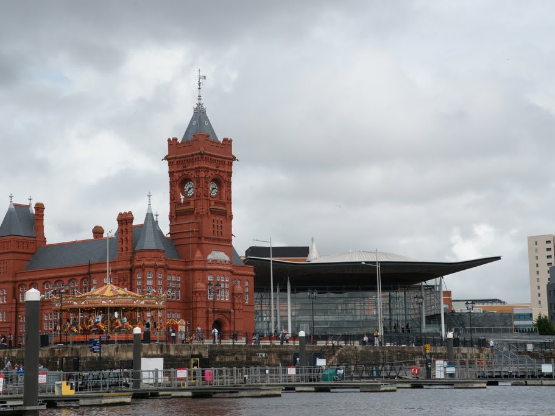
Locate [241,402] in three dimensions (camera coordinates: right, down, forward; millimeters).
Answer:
(-2195, 11906, 61375)

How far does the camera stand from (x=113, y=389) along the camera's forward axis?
6637cm

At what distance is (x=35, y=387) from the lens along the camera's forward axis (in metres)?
44.3

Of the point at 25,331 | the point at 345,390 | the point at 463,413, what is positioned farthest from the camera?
the point at 345,390

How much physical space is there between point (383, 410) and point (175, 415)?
12.1 m

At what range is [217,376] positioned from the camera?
6975 centimetres

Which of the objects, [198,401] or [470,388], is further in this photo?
[470,388]

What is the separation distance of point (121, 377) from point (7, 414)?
2463cm

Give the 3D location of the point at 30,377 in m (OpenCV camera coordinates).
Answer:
(-10.90, 7.51, 44.40)

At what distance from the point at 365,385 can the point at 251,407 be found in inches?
598

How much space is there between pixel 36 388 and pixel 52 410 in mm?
11628

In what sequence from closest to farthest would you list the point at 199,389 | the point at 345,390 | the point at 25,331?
the point at 25,331, the point at 199,389, the point at 345,390

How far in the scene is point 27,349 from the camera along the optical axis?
144ft

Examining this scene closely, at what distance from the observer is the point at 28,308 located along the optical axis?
145ft

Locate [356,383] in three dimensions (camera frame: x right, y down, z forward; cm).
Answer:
(559, 1247, 7144)

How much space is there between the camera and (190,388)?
211 ft

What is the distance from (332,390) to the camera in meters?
76.3

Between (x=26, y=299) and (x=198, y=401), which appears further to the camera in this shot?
(x=198, y=401)

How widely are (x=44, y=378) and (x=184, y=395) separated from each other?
8956 millimetres

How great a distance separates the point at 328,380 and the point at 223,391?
54.8 ft

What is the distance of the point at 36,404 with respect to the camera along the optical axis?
145 feet

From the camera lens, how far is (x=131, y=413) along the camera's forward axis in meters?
51.4

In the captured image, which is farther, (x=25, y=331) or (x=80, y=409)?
(x=80, y=409)
